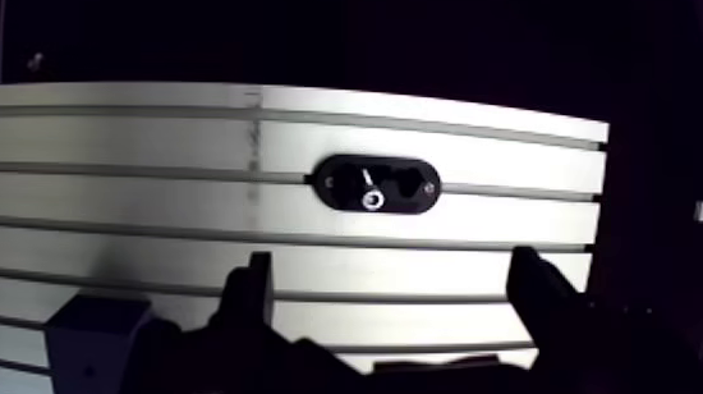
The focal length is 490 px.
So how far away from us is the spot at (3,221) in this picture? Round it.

I'd say 14 inches.

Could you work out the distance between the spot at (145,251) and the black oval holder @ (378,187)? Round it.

Roughly 8 inches.

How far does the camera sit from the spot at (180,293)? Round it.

That's 16 inches.

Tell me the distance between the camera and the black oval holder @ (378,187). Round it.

Maybe 15 inches.

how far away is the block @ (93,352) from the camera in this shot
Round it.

Maybe 13 inches.

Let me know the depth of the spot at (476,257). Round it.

Maybe 17 inches.

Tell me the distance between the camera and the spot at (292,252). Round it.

Maybe 16 inches.

